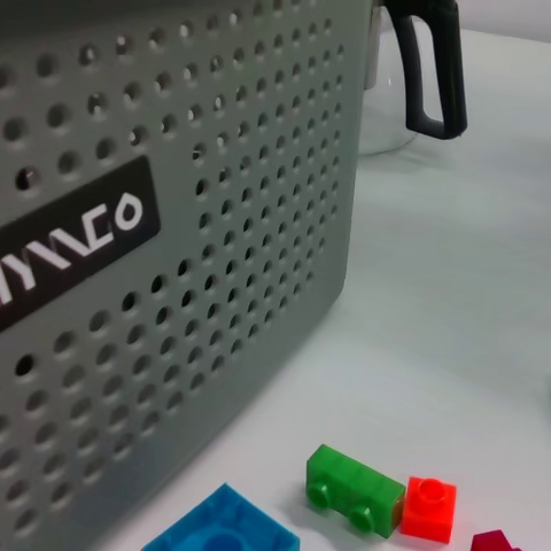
**how long is the green block at (x=342, y=484)
Answer in centimetres. Number only.**
3.3

**Tell me how wide the green block at (x=342, y=484) is. Answer in centimetres. Number only.**
1.7

**Quick one: depth of the green block at (x=342, y=484) in centimetres? Number only.**
21.9

